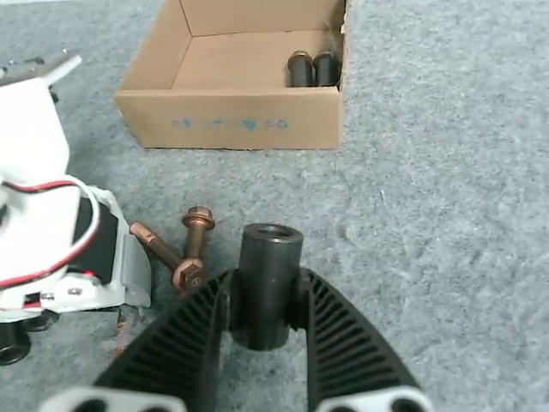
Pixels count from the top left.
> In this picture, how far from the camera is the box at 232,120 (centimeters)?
25.8
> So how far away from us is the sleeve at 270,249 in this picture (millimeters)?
106
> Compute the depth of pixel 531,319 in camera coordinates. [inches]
7.5
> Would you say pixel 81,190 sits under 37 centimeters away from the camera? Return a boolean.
True
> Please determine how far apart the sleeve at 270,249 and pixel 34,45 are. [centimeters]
44.5
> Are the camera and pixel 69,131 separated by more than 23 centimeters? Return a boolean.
True
